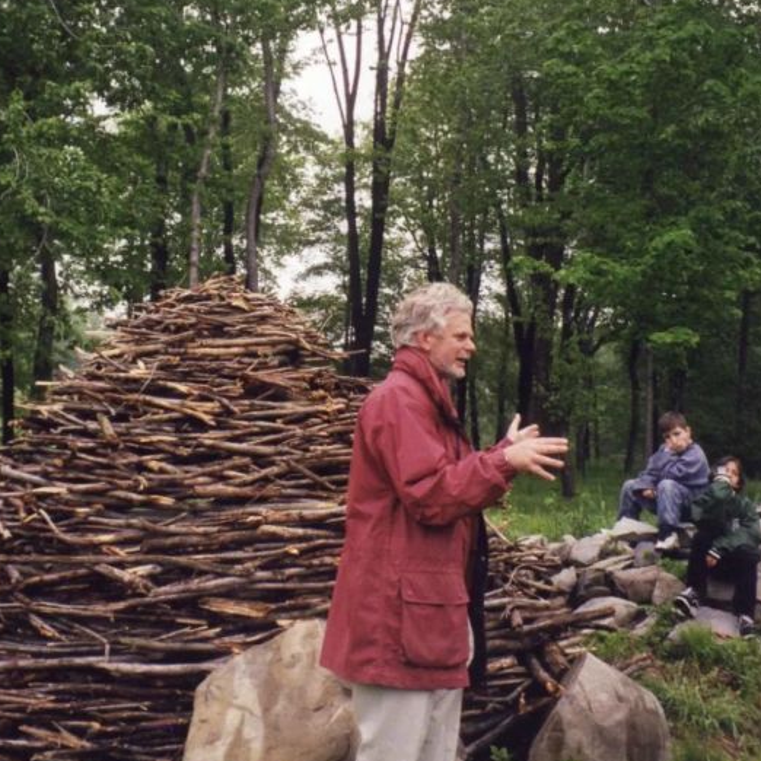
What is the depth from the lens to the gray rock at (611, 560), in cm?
877.3
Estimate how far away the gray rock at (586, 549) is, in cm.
927.3
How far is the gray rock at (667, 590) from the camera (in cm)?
818.8
